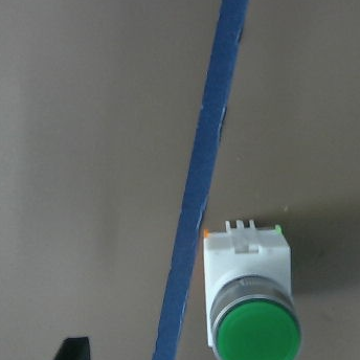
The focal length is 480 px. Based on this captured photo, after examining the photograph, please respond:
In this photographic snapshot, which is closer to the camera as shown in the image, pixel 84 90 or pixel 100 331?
pixel 84 90

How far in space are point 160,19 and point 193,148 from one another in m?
0.051

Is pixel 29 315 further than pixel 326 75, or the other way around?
pixel 29 315

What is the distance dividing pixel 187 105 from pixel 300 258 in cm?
7.9

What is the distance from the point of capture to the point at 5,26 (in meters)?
0.186

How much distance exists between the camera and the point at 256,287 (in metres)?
0.148

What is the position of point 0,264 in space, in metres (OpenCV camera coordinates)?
(-0.075, 0.035, 0.207)

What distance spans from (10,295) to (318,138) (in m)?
0.145

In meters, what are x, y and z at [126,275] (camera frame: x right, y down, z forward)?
(-0.023, 0.040, 0.206)

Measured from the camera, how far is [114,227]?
20.2cm

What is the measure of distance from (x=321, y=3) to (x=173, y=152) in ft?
0.264

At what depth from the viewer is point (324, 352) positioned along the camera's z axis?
210 mm

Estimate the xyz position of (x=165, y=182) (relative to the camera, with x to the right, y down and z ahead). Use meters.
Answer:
(-0.006, 0.001, 0.197)

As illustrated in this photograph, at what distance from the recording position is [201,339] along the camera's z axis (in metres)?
0.211

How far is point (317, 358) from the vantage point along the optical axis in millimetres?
211

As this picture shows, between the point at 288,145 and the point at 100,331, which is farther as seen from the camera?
the point at 100,331

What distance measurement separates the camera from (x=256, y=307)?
14.1 cm

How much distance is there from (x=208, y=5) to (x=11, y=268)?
134 millimetres

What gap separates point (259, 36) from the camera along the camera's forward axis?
0.183 metres

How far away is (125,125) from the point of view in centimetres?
19.2

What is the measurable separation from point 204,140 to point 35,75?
0.071 m
